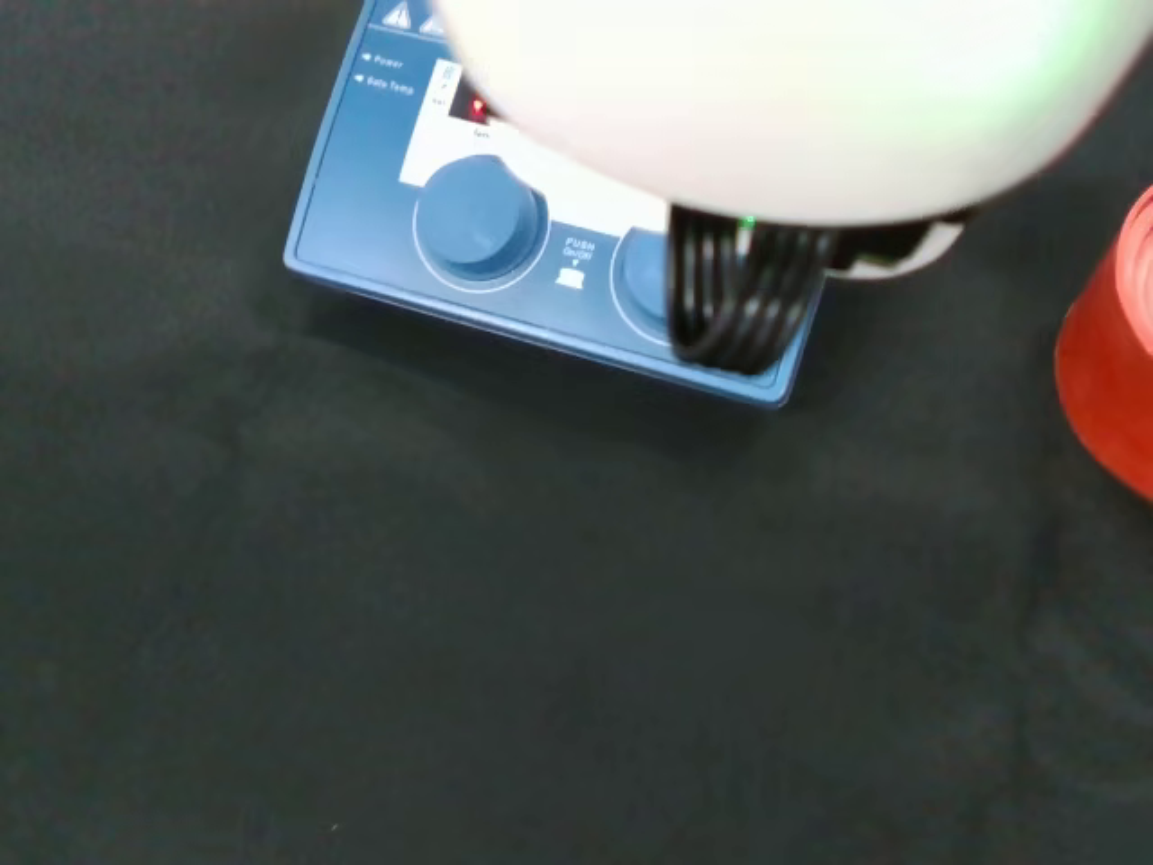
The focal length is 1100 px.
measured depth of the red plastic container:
0.303 metres
